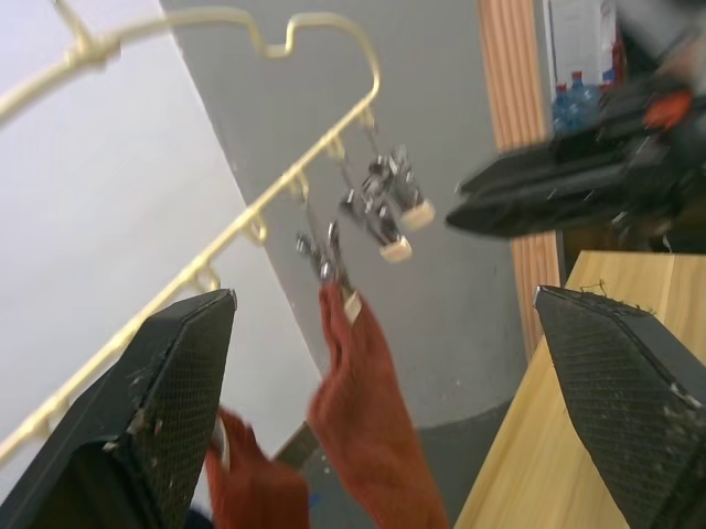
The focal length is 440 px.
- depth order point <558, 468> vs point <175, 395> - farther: point <558, 468>
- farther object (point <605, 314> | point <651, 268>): point <651, 268>
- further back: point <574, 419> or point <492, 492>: point <492, 492>
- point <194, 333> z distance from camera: 8 cm
